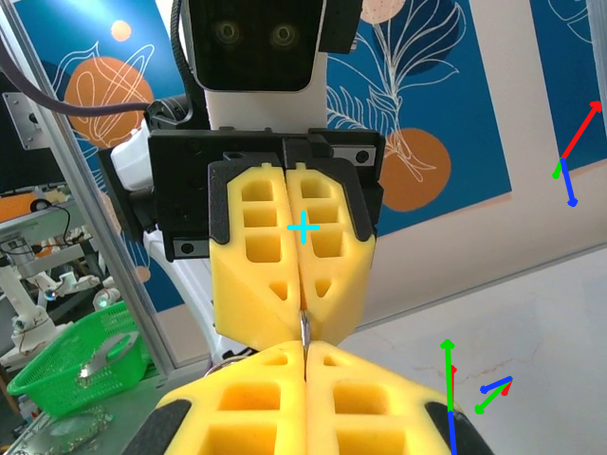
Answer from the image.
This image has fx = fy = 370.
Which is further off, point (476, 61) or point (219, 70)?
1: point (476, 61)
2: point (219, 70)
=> 1: point (476, 61)
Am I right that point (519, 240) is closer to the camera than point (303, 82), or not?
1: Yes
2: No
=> 2: No
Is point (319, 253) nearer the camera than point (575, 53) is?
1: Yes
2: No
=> 1: Yes
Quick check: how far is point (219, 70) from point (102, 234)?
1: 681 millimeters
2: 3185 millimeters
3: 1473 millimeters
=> 1: 681 millimeters
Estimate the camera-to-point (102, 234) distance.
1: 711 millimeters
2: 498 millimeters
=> 1: 711 millimeters
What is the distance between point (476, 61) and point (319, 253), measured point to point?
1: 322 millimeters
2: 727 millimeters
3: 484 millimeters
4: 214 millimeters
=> 2: 727 millimeters
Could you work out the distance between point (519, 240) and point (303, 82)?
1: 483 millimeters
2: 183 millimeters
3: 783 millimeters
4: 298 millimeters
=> 3: 783 millimeters
